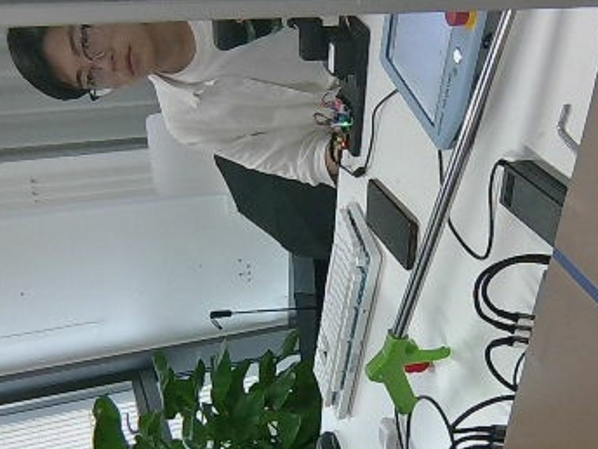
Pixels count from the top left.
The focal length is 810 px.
[request] How far does the point at 452,218 sit from the point at 525,444?
a. 93.6 centimetres
b. 55.6 centimetres
c. 19.6 centimetres
d. 33.0 centimetres
[reply] d
[request] Along the viewing direction, how far away is the point at 452,218?
a. 169.9 centimetres
b. 97.7 centimetres
[reply] b
[request] Give me the range from the camera to the point at 498,324.
a. 116.2 centimetres
b. 79.0 centimetres
[reply] b
